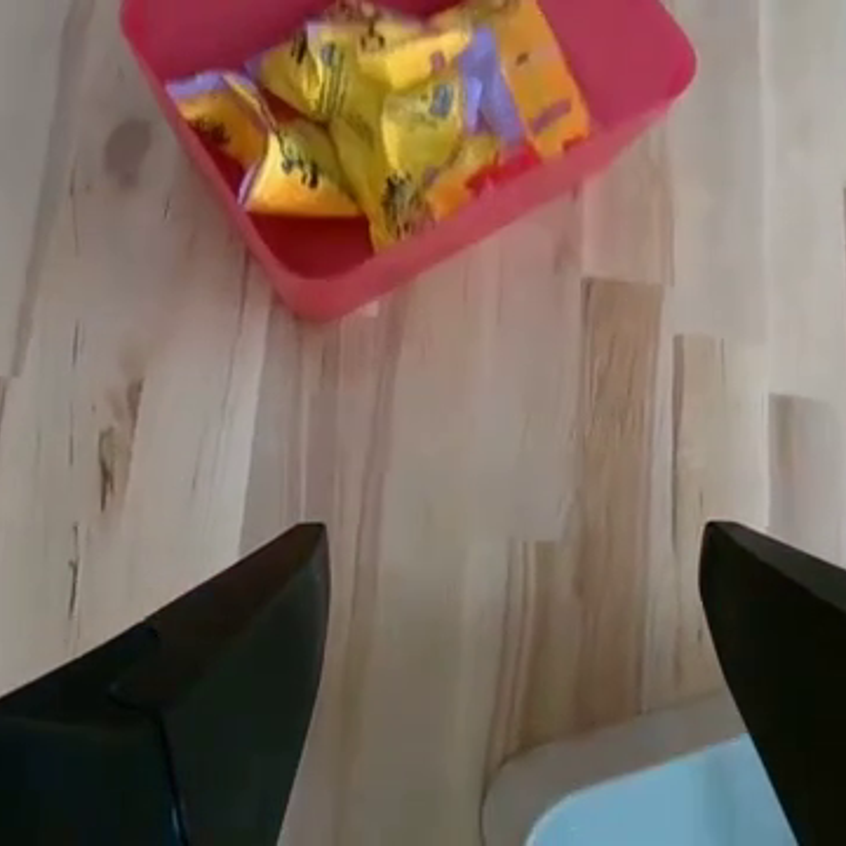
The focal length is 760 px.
Q: From the jaws, how far left or right is the red bin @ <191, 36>? A rough figure will do.
A: Probably 110mm left.
Q: Left/right offset of the yellow packet @ <290, 186> with respect to the end effector? A rough figure will do.
A: Maybe 72mm left.
Q: In the end effector's frame, where vertically is the red bin compared with the gripper's line of pointing? A rough figure will do.
A: Target offset 92mm up.
Q: Determine the vertical component, in the gripper camera image, of the yellow packet @ <290, 186>'s offset from the gripper's pointing line. A rough figure will do.
A: Shift 39mm up to line up.
Q: How far forward along the approach axis does the yellow packet @ <290, 186> sit relative to the gripper's fingertips? A rough figure will do.
A: It's 200mm.
Q: Distance the end effector must still advance to draw level with the red bin? A rough figure will do.
A: 223mm forward.
